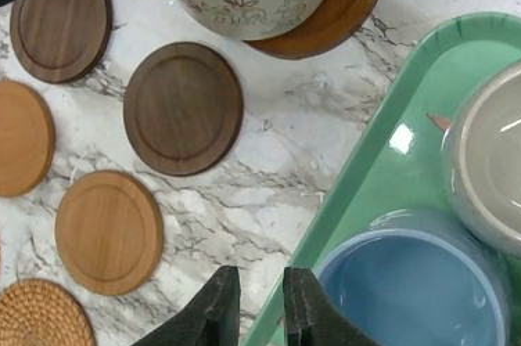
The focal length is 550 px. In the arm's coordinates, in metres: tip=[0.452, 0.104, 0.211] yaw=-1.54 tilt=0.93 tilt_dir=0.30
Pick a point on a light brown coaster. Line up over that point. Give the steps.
Light brown coaster: pixel (39, 334)
Spot straight below the gripper: (344, 248)
Gap right in the image ≈ -0.258 m
Gap up in the image ≈ -0.077 m
Image right, in the arm's axes = (cos(yaw), sin(yaw)) = (cos(-1.54), sin(-1.54)) = (0.031, -1.000)
Image up, in the arm's axes = (-sin(yaw), cos(yaw)) = (1.000, 0.031)
Move = gap right × image right + gap up × image up = -0.258 × (0.031, -1.000) + (-0.077) × (1.000, 0.031) = (-0.085, 0.256) m
Target = tip + move = (0.452, 0.104) + (-0.085, 0.256) = (0.367, 0.360) m
Length of the move = √((-0.085)² + 0.256²) = 0.270 m
Lined up before moving (within 0.02 m)? 0.270 ≥ 0.02, so no
